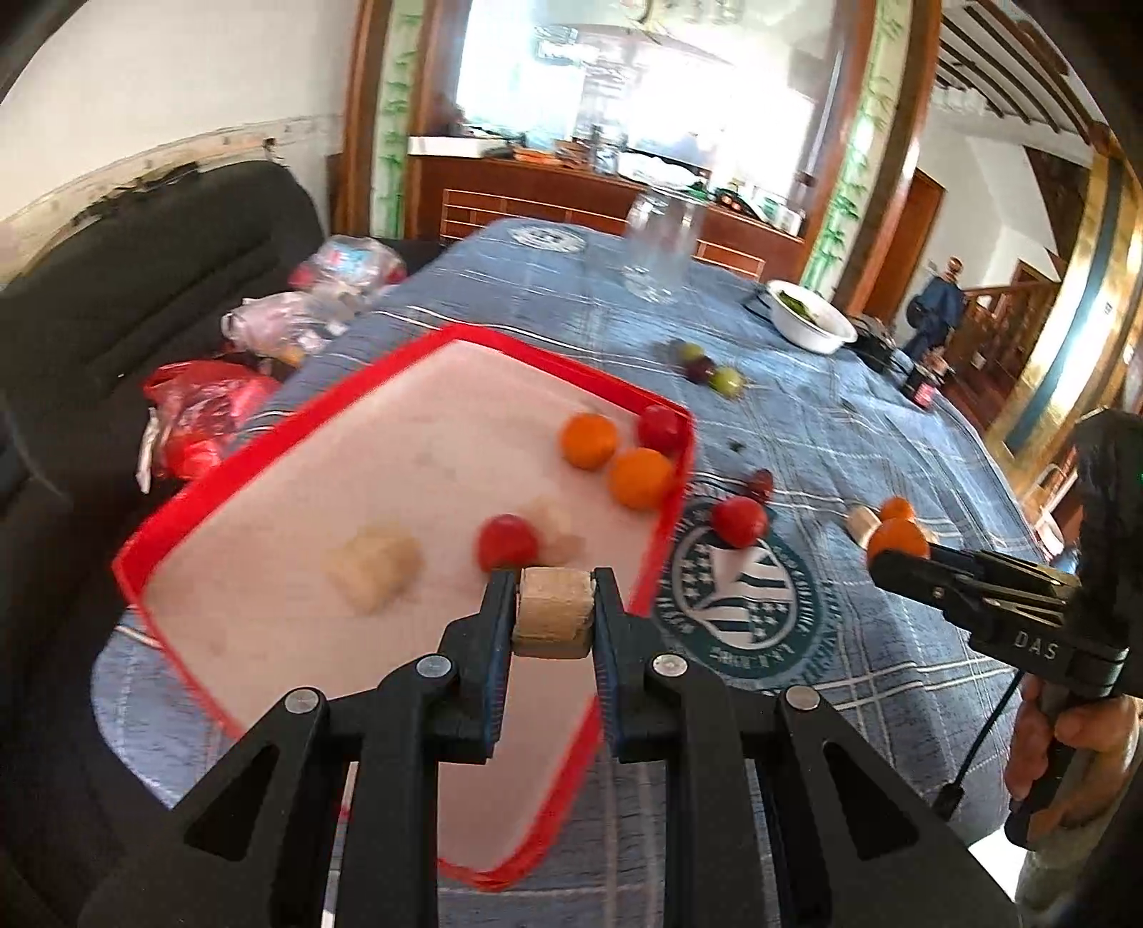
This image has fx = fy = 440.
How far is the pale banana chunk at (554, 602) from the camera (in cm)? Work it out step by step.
Physical span ≈ 2.4 cm
Endpoints: (550, 660), (558, 566)
Span in pixels = √((558 − 550)² + (660 − 566)²) = 94 px
Distance = focal length × physical span ÷ span in pixels = 440 × 2.4 ÷ 94 = 11.2 cm
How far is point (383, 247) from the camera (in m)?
0.926
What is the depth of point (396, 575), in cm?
17.1
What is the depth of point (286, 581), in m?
0.170
